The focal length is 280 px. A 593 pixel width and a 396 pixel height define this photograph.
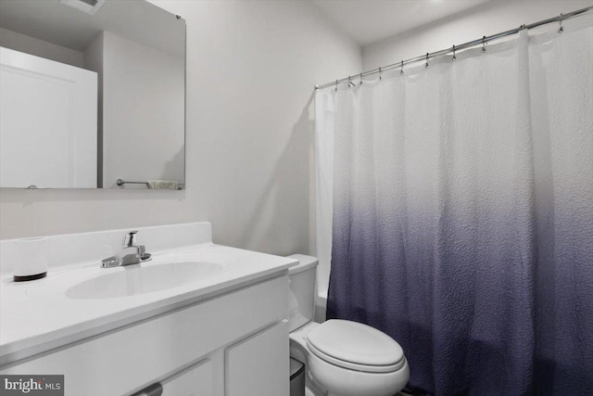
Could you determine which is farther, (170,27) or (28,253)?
(170,27)

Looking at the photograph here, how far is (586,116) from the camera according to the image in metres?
1.11

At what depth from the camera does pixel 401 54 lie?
241 centimetres

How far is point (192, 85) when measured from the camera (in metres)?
1.33

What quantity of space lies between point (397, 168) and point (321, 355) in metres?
1.03

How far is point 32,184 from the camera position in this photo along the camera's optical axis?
92cm

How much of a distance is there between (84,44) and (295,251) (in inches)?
58.6

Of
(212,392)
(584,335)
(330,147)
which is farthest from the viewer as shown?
(330,147)

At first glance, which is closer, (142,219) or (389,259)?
(142,219)

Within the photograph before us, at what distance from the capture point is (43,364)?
0.51m

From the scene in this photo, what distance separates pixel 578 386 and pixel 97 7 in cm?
243

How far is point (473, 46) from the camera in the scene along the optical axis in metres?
1.43

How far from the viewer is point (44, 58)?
948 millimetres

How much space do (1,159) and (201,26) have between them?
979 mm

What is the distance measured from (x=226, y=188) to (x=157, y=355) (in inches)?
36.0

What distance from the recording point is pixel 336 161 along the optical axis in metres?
1.79

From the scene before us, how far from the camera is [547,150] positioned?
4.00 feet

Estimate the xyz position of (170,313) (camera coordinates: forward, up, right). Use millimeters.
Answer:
(688, -282, -308)

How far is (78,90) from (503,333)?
79.3 inches

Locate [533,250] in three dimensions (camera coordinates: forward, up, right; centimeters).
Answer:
(120, -22, 100)

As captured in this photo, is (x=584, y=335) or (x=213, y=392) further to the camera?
(x=584, y=335)

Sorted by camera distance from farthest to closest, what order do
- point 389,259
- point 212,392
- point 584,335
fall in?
point 389,259 > point 584,335 > point 212,392

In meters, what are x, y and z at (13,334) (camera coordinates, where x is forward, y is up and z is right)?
(0.50, -0.24, -0.50)
